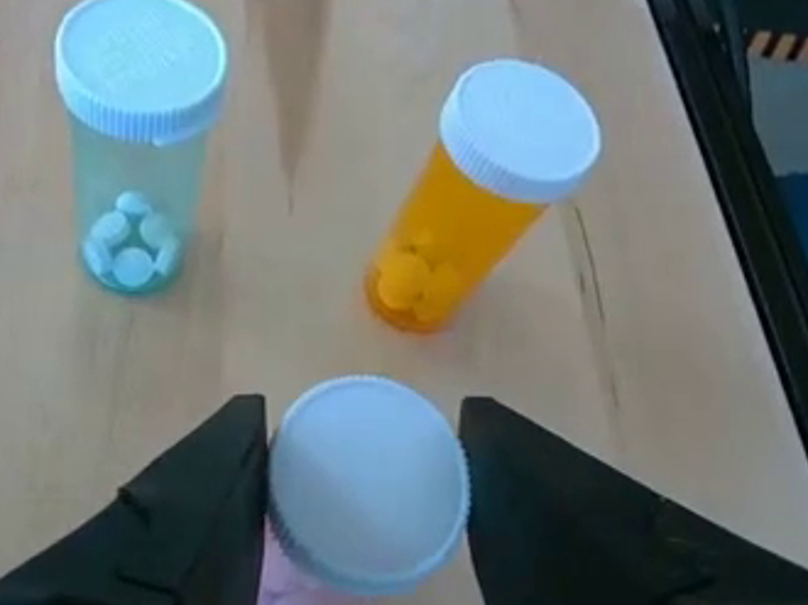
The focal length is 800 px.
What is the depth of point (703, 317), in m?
0.226
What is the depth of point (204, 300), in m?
0.195
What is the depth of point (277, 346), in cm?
19.3
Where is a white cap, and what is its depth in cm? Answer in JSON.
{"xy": [520, 123], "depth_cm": 13.6}
